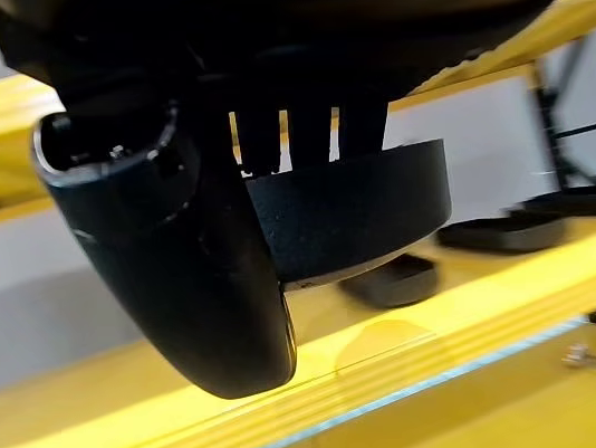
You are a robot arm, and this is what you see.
Where along the depth axis is the surface at (213, 389), counting from the camera? Tell me briefly. -> Roughly 7.9 cm from the viewpoint.
Under 20 cm from the camera, the surface at (310, 253)? -> yes
Is the surface at (344, 1) nearer to the point the photo was taken from than the surface at (433, 227)? -> yes
Kindly provide the distance between the surface at (344, 1) and the surface at (213, 389). Tell me briefly. -> About 8.1 cm, straight-line.
i need the depth for the surface at (371, 239)
Tell me briefly. -> About 8.3 cm from the camera.
